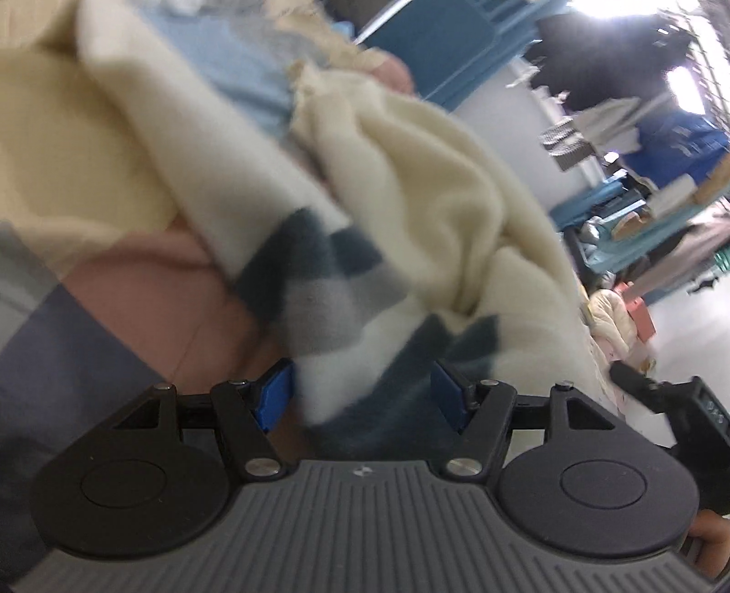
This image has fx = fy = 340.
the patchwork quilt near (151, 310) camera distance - 14.3 centimeters
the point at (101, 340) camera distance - 12.0 centimeters
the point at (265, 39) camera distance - 38.1 centimeters
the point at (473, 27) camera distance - 100.3 centimeters
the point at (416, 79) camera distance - 117.6 centimeters
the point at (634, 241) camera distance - 127.9 centimeters
